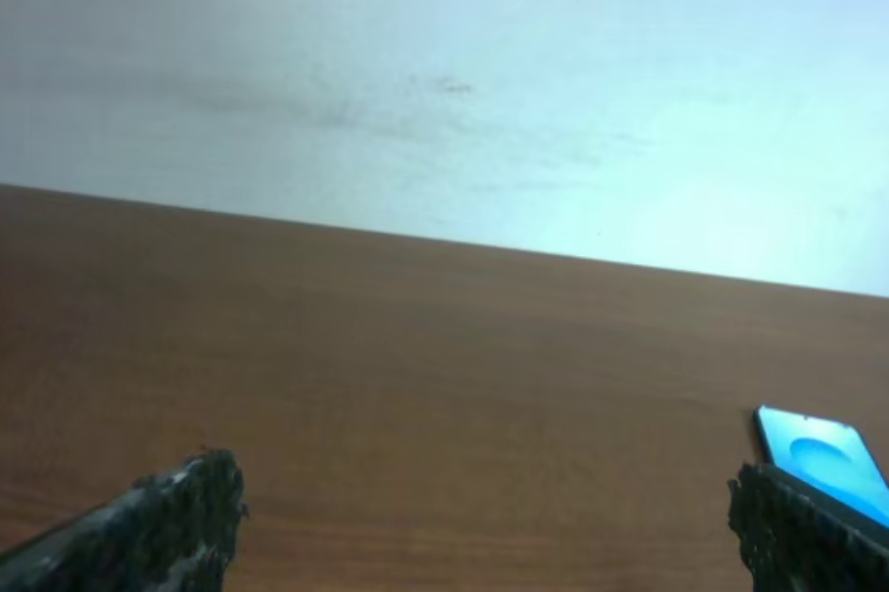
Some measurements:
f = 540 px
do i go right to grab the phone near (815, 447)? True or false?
true

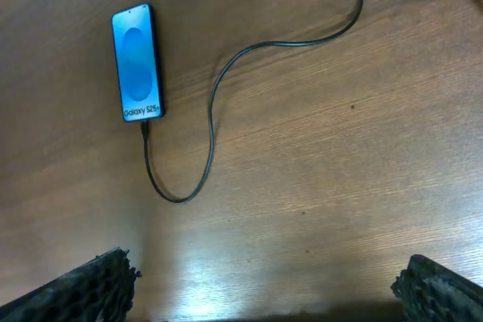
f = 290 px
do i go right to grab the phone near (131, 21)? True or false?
false

